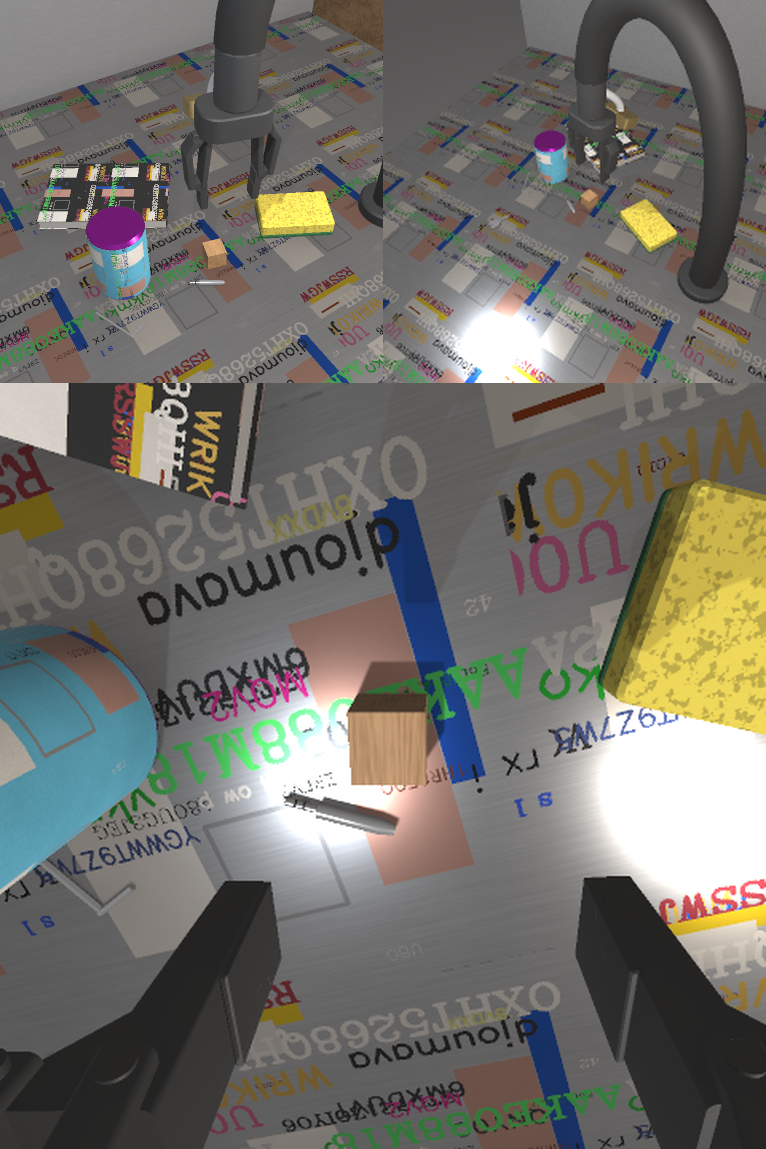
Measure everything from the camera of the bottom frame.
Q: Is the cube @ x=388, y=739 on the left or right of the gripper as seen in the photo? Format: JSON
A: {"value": "left"}
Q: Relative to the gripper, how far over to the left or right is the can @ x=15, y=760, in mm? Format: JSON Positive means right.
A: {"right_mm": -109}
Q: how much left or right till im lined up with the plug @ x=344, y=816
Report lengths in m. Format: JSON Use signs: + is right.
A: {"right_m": -0.033}
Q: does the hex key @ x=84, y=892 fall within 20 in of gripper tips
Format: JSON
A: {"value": true}
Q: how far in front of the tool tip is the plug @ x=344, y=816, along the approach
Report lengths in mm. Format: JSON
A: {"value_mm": 112}
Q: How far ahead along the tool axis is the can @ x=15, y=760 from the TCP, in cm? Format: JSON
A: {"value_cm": 4.7}
